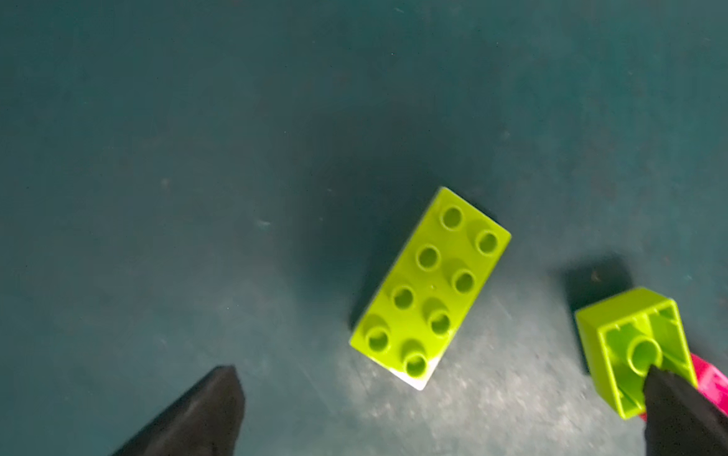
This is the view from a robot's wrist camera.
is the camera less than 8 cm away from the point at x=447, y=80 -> No.
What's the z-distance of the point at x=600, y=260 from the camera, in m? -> Somewhere near 0.158 m.
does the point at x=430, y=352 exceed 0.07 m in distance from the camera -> Yes.
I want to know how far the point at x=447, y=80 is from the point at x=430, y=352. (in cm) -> Just about 9.5 cm.
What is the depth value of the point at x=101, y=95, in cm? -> It's about 16.3 cm away.
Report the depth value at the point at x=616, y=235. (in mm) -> I'd estimate 156 mm.
